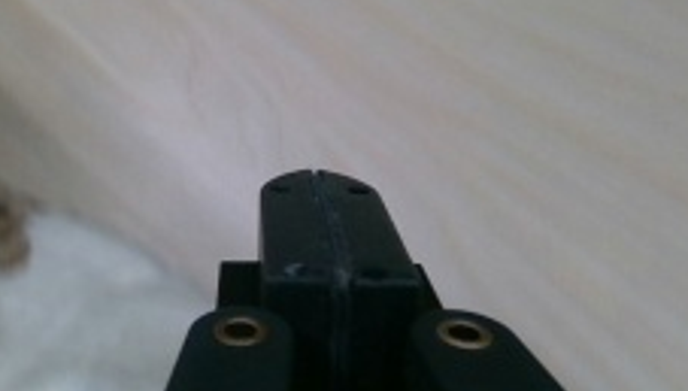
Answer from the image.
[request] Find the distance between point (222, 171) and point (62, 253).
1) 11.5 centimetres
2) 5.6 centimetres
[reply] 2) 5.6 centimetres
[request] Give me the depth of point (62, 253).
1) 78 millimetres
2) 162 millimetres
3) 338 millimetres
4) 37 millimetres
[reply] 2) 162 millimetres
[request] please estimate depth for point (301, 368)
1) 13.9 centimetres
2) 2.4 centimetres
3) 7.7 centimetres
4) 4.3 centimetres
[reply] 3) 7.7 centimetres
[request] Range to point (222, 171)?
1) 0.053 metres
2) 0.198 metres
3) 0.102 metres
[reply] 2) 0.198 metres
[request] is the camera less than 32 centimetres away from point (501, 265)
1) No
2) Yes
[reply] 2) Yes
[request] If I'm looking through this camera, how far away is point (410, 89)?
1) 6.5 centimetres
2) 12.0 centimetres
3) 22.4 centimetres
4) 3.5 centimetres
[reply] 3) 22.4 centimetres
